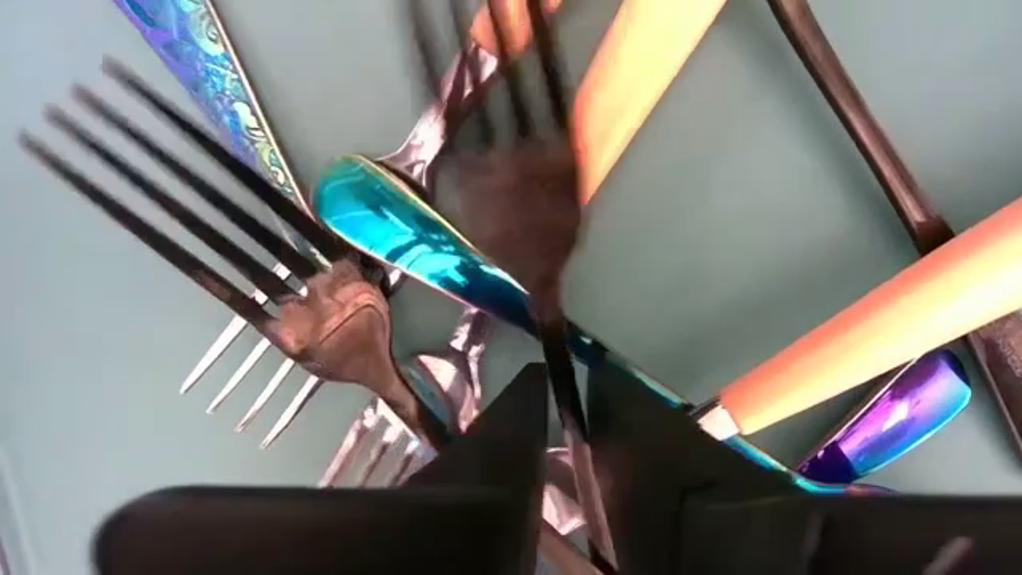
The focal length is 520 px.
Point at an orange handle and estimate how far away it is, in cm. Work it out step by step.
Location: (955, 289)
Endpoints: (866, 294), (907, 360)
Span in the image = sqrt((907 - 866)^2 + (360 - 294)^2) = 78 px
Physical span ≈ 1.5 cm
Depth = focal length * physical span / span in the image = 520 * 1.5 / 78 = 10.0 cm
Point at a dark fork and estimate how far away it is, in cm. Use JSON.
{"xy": [328, 326], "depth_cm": 9.7}
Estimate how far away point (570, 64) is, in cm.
10.2
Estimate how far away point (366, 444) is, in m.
0.119
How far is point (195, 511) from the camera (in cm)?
3.5
